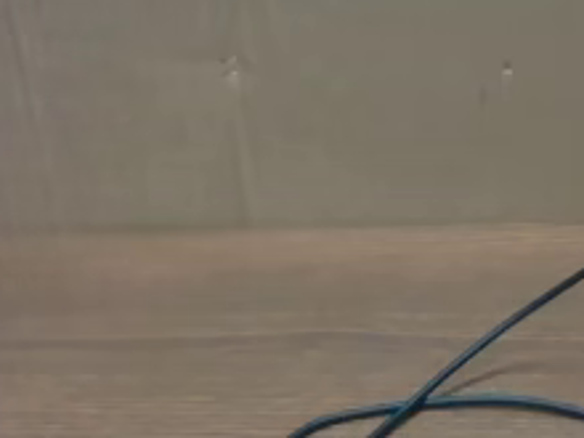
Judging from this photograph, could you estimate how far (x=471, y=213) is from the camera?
0.625 metres

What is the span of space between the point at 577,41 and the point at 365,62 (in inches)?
5.75

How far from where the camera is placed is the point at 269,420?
433 millimetres

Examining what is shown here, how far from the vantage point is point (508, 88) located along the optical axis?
0.585 meters

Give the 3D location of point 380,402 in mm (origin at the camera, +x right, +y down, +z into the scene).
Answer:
(46, 94, 437)

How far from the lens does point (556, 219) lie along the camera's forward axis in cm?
61.2

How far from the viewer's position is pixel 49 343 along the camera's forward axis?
534 millimetres

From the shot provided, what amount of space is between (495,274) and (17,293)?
312 millimetres

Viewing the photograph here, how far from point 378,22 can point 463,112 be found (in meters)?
0.085

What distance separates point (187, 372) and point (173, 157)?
218 mm

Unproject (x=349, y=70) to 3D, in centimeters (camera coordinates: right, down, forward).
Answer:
(4.2, -10.3, 60.7)

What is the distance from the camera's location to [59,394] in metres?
0.483

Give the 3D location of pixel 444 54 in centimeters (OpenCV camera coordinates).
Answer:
(10.6, -11.3, 58.7)

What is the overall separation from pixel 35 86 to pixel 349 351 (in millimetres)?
323

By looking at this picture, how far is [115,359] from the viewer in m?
0.508

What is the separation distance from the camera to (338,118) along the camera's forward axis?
2.037 ft

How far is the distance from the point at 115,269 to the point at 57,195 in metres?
0.103

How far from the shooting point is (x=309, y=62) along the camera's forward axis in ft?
2.004
